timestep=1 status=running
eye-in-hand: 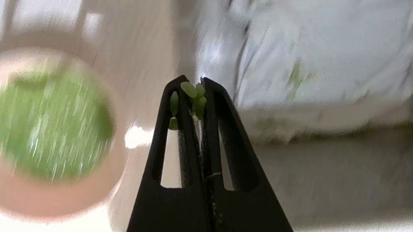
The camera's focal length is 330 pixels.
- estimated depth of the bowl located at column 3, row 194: 237 mm.
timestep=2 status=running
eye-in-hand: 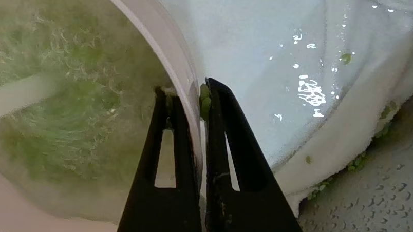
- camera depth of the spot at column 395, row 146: 314 mm.
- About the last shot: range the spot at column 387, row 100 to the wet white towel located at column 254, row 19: 146 mm.
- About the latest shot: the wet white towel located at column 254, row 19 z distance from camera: 323 mm.
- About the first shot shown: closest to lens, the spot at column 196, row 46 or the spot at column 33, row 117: The spot at column 33, row 117.
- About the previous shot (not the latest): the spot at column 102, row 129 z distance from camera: 262 mm.
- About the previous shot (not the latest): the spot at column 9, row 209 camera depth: 233 mm.
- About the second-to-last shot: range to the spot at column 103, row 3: 240 mm.
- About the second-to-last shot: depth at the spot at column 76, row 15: 238 mm.
